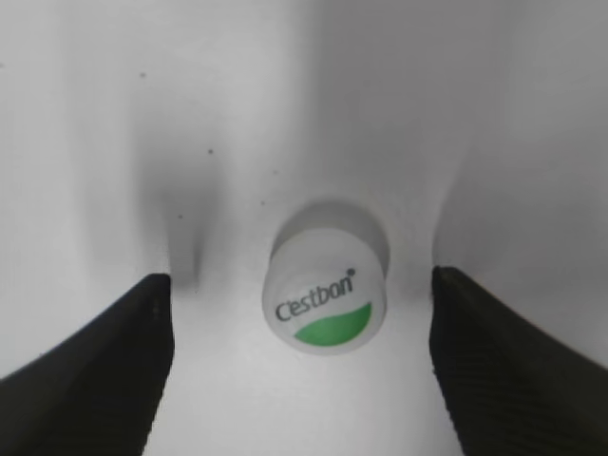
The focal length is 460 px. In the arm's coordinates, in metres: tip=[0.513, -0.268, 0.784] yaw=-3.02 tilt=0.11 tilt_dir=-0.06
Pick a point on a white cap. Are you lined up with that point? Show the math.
White cap: pixel (328, 290)
Going straight down, the gripper lands at: (301, 308)
Offset right in the image ≈ 0.007 m
Offset up in the image ≈ 0.008 m
Image right, in the arm's axes = (cos(yaw), sin(yaw)) = (cos(-3.02), sin(-3.02)) = (-0.993, -0.121)
Image up, in the arm's axes = (-sin(yaw), cos(yaw)) = (0.121, -0.993)
Move = offset right × image right + offset up × image up = 0.007 × (-0.993, -0.121) + 0.008 × (0.121, -0.993) = (-0.006, -0.009) m
Target = tip + move = (0.513, -0.268) + (-0.006, -0.009) = (0.507, -0.277) m
Length of the move = √((-0.006)² + (-0.009)²) = 0.011 m
Lined up (within 0.02 m)? 0.011 < 0.02, so yes
